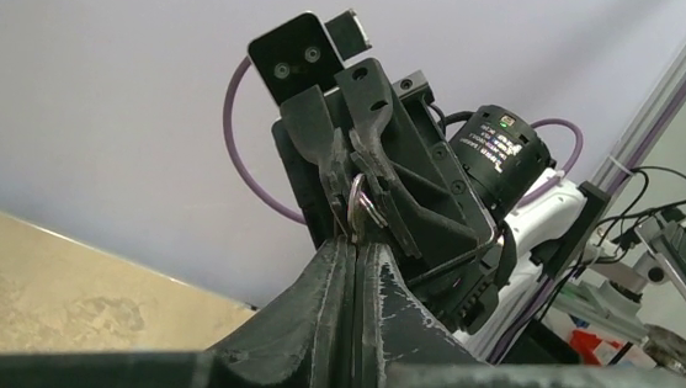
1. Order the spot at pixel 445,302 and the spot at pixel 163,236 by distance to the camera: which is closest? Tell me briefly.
Looks like the spot at pixel 445,302.
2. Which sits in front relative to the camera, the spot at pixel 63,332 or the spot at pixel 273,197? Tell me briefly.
Going with the spot at pixel 63,332.
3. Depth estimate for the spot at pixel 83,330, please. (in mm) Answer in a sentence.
Its depth is about 610 millimetres.
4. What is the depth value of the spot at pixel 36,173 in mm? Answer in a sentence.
The depth is 741 millimetres.
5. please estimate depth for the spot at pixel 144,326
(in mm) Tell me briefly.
Approximately 655 millimetres.
